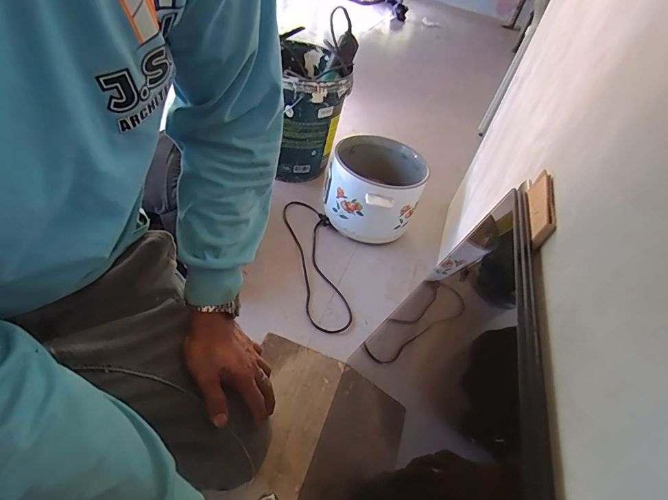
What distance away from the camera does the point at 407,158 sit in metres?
1.03

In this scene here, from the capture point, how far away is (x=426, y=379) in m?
0.86

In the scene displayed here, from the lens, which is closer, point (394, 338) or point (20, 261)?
point (20, 261)

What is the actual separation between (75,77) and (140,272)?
0.30 meters

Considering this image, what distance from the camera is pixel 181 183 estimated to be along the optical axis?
17.32 inches

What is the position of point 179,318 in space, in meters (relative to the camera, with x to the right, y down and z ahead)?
(-0.194, 0.086, 0.482)

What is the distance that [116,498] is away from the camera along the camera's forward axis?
30.5 centimetres

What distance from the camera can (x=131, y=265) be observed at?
0.46 meters

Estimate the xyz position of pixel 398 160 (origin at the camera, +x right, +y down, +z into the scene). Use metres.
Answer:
(0.175, -0.241, 1.037)

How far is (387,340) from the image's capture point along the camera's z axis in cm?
86.6

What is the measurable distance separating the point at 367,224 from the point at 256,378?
1.765ft

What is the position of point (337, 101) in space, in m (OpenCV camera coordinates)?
(0.008, -0.392, 1.009)

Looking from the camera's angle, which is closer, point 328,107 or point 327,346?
point 327,346

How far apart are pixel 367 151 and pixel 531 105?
0.49m

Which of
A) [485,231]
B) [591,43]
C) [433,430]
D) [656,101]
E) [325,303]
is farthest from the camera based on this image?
[485,231]

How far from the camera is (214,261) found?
1.470ft

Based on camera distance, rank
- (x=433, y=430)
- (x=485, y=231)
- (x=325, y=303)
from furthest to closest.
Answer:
(x=485, y=231), (x=325, y=303), (x=433, y=430)

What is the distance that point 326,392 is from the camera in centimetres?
70.1

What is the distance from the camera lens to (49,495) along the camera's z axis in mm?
277

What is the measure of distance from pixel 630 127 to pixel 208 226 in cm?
40.2

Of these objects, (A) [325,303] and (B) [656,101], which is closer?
(B) [656,101]

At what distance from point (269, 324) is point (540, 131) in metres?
0.58
